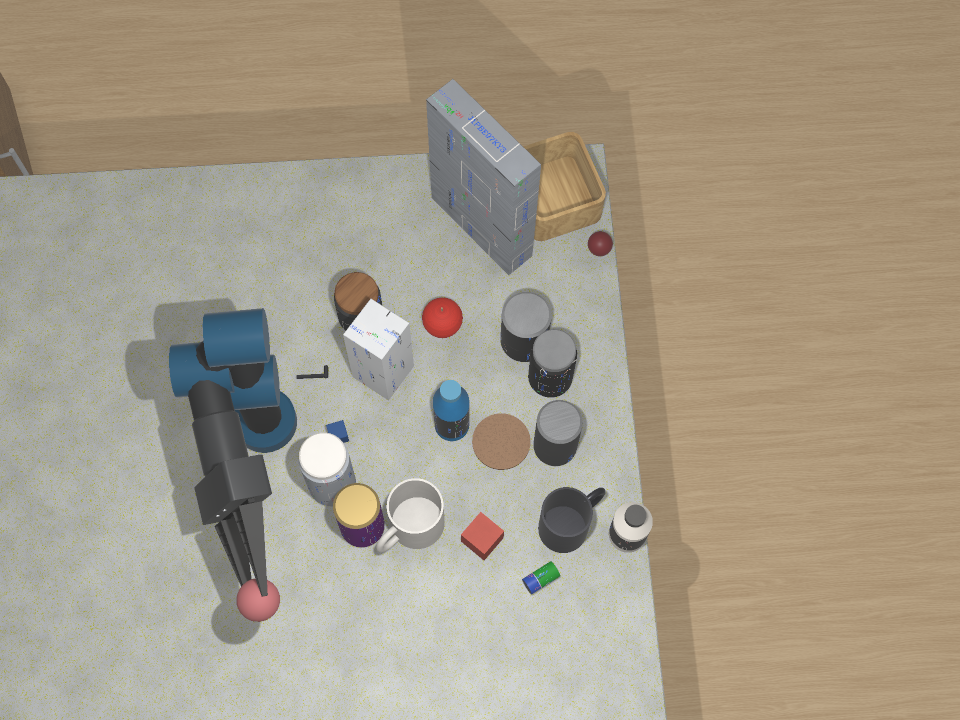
Work out how far the jar near x=325, y=466 is from the camera's viewpoint.
1. 3.45m
2. 1.96m
Answer: 2.
Need to know if the surface at x=910, y=195 is further from the camera than the block near x=482, y=536.
1. No
2. Yes
Answer: 2.
Please determine how far apart the can near x=523, y=324 and the block near x=482, y=536 are.
1. 0.22m
2. 0.32m
Answer: 2.
